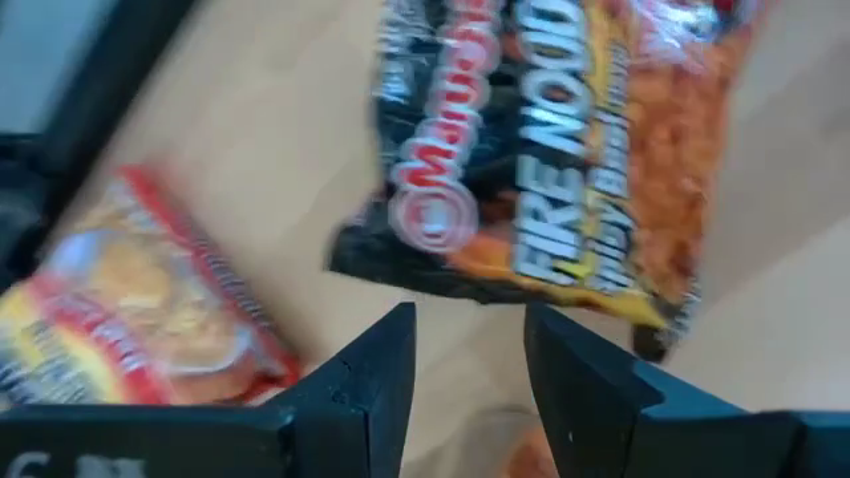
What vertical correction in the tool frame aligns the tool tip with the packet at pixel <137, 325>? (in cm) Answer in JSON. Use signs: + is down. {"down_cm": 4.3}
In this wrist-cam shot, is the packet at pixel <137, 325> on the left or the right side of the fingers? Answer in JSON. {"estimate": "left"}
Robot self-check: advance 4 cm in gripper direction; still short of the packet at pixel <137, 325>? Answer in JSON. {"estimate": true}
